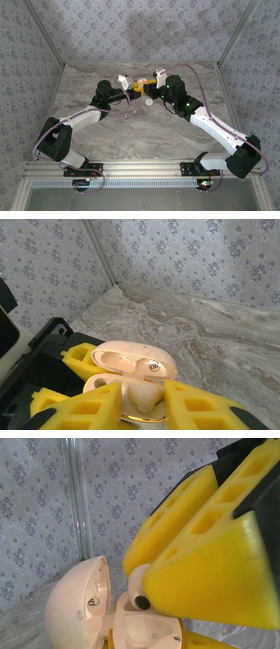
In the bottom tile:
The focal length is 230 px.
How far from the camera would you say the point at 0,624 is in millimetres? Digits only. 508
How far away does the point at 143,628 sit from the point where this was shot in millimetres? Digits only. 69
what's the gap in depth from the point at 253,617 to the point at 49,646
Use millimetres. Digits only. 381
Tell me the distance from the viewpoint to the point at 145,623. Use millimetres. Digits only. 69
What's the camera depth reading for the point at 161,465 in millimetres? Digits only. 665
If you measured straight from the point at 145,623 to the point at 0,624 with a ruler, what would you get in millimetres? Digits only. 560
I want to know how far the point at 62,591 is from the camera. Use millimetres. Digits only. 61
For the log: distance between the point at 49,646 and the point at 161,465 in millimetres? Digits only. 531
